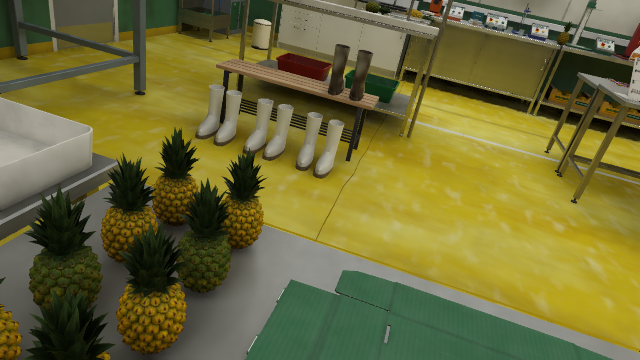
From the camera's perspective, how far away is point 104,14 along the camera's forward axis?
4.560 meters

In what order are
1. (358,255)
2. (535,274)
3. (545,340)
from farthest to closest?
1. (535,274)
2. (358,255)
3. (545,340)

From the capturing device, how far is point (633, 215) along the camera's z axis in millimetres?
3230

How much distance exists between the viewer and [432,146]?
3742 mm

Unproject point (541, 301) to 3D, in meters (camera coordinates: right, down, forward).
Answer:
(1.093, 0.599, 2.068)

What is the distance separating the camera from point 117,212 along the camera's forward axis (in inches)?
23.64

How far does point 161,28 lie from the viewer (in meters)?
5.518

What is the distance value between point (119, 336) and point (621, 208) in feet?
12.555

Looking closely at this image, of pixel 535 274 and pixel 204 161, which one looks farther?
pixel 204 161

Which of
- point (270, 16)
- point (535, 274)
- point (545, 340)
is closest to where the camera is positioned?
point (545, 340)

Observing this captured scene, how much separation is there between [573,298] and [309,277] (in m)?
2.001

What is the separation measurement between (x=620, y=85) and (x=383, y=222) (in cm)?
270.9

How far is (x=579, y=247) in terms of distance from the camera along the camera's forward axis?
8.603 feet

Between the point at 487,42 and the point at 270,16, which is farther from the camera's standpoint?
the point at 270,16

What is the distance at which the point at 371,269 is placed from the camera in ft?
2.445

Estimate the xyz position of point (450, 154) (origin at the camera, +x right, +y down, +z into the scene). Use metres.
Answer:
(1.136, -0.222, 3.649)

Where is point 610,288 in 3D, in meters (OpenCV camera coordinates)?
(1.583, 0.591, 2.284)

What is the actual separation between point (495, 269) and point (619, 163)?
3.118m

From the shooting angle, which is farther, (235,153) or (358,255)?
(235,153)

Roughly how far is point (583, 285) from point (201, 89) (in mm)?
3338

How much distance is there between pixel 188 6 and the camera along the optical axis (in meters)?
5.773

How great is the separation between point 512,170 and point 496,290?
5.950 feet

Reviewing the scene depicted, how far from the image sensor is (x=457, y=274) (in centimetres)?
213.3
